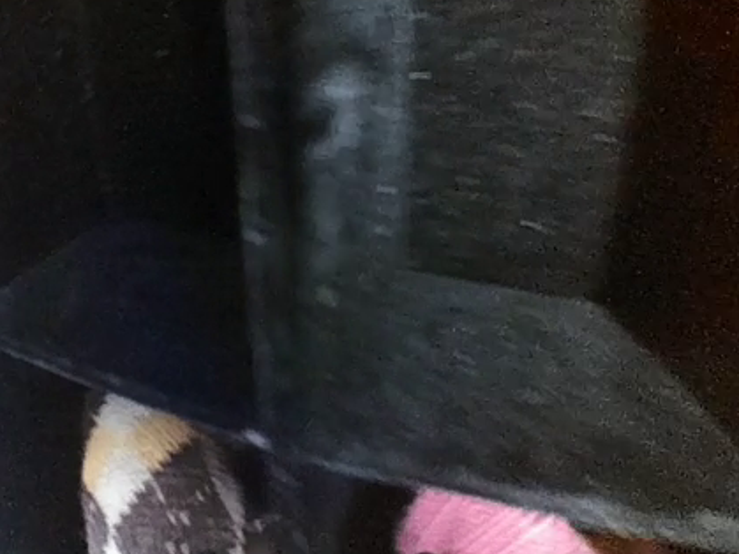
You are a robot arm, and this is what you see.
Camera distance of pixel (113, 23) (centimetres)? 11.2 centimetres
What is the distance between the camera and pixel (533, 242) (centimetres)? 11.2 centimetres
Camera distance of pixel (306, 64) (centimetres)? 6.0 centimetres
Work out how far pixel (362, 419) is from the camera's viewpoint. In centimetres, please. 8.2 centimetres
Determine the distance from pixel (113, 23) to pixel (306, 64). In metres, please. 0.079 metres
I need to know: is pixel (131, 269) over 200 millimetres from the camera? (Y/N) N
